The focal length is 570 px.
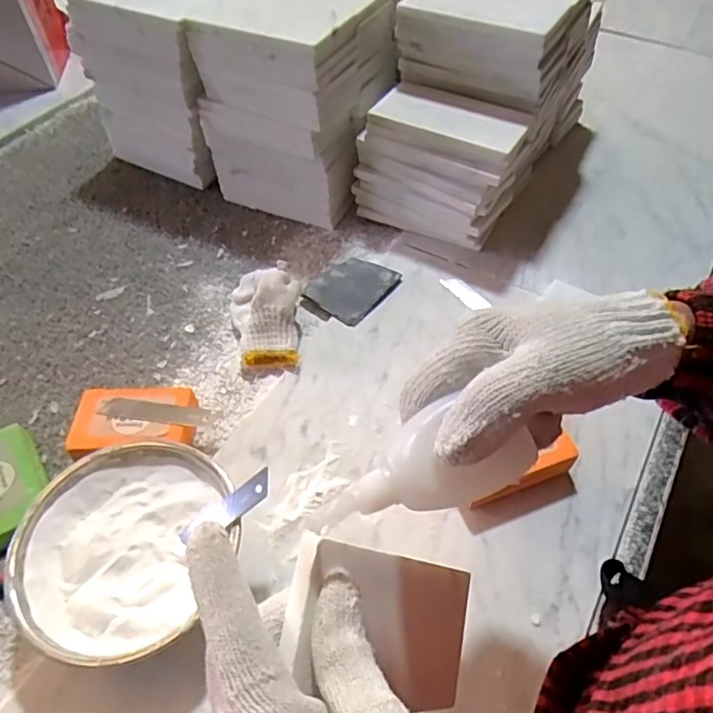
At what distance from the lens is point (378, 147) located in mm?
609

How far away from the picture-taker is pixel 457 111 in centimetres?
59.3

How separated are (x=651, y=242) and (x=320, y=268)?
0.37m

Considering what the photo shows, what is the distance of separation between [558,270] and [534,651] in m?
0.37

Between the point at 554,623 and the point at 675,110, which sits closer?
the point at 554,623

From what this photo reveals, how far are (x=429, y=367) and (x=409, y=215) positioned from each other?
0.41 meters

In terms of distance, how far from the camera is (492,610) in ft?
1.30

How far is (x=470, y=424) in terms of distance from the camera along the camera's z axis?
22.9cm

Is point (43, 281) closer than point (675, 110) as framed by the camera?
Yes

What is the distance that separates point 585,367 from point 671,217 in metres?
0.53

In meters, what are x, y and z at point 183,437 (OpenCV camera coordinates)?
(-0.142, 0.067, 0.471)

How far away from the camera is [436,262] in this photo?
2.054 ft

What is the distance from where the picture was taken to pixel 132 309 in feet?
1.98

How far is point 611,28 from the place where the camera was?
3.344ft

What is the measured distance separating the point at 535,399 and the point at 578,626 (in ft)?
0.81

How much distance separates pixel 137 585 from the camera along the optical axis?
14.68 inches

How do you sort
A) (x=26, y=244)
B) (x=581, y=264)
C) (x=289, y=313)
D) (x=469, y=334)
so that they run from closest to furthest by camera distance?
(x=469, y=334) < (x=289, y=313) < (x=581, y=264) < (x=26, y=244)

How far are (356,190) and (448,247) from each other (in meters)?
0.13

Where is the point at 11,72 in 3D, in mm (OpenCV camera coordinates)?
(-530, -437, 879)

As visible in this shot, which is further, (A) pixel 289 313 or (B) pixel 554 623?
(A) pixel 289 313

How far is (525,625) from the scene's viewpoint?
15.38 inches

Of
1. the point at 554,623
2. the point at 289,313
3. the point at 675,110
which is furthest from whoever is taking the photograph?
the point at 675,110

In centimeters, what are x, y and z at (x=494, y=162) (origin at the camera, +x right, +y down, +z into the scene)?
(13.1, -18.5, 54.6)
